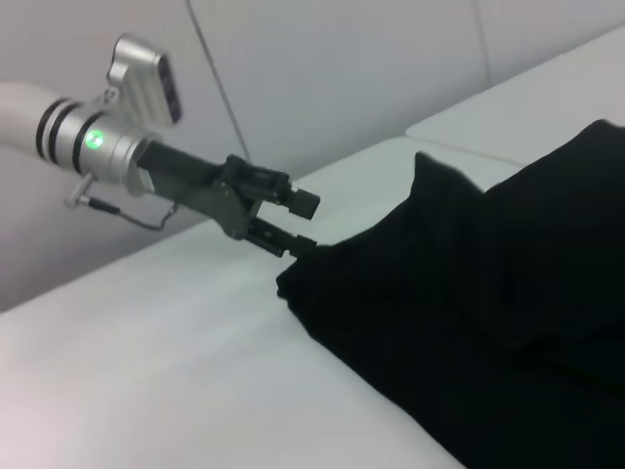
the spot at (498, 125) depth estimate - 28.7 inches
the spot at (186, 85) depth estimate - 30.0 inches
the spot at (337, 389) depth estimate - 15.5 inches
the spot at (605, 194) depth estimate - 19.7 inches
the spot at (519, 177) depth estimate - 22.6 inches
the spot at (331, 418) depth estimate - 14.6 inches
